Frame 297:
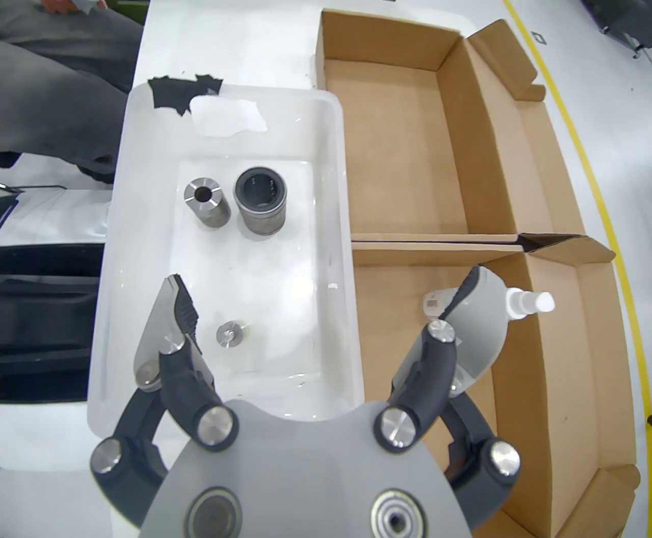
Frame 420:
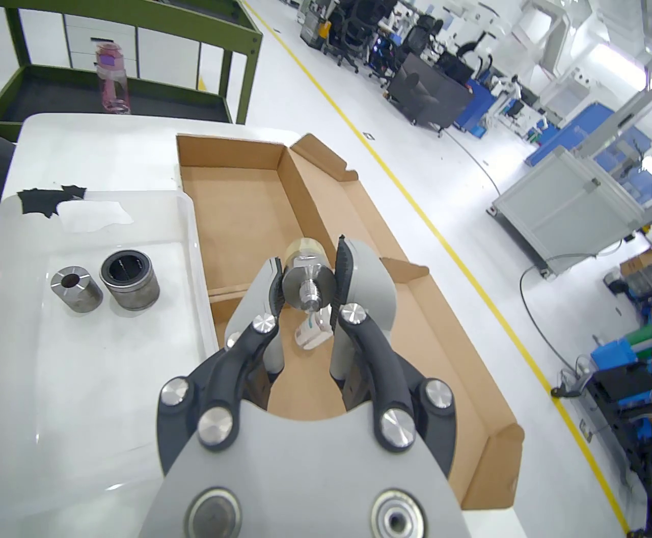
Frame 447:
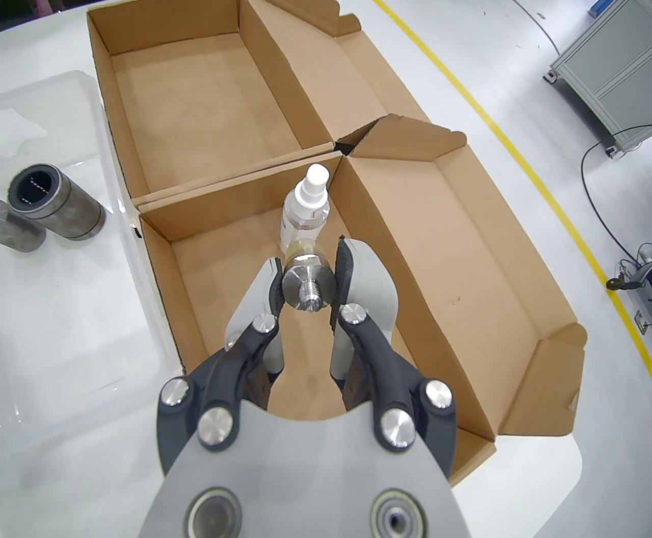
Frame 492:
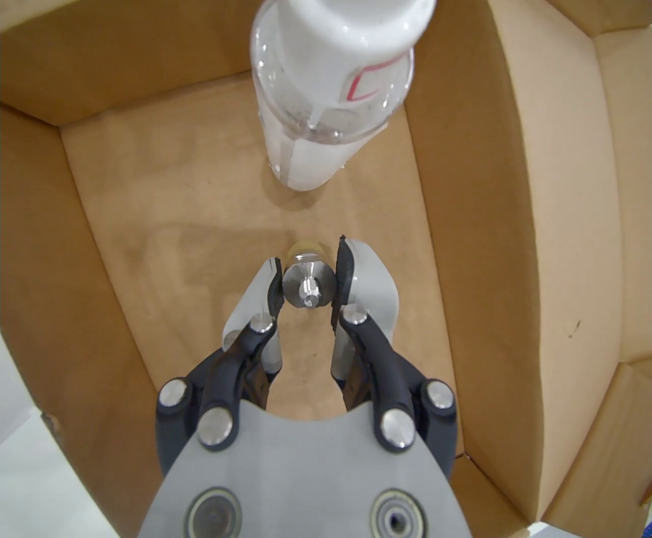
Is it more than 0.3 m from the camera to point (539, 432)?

no

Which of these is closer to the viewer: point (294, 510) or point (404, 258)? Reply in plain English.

Point (294, 510), I think.

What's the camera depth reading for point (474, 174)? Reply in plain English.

Point (474, 174) sits about 0.120 m away.

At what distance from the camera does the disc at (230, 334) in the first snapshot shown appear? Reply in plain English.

Depth: 0.229 m.

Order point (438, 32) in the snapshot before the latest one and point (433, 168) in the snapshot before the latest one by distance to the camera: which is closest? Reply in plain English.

Closer: point (433, 168) in the snapshot before the latest one

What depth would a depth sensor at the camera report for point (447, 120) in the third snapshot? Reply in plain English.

About 1.384 m.

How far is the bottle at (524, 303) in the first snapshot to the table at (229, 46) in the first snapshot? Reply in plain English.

It's about 0.496 m.

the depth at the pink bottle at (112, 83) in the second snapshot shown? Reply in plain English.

Roughly 0.643 m from the viewpoint.

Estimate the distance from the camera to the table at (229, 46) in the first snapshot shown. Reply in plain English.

0.352 m or so.

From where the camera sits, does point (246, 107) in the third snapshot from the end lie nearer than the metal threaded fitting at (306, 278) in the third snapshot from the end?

no

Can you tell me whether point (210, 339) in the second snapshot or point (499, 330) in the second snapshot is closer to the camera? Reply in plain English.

Point (210, 339) in the second snapshot sits closer.

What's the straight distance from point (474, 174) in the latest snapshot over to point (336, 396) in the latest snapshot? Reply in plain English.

approx 0.164 m

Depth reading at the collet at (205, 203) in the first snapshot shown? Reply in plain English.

Around 0.247 m.

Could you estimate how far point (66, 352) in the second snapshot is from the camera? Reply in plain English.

It's about 0.264 m away.

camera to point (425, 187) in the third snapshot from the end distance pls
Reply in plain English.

Roughly 2.306 m from the viewpoint.

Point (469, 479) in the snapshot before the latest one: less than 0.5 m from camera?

yes

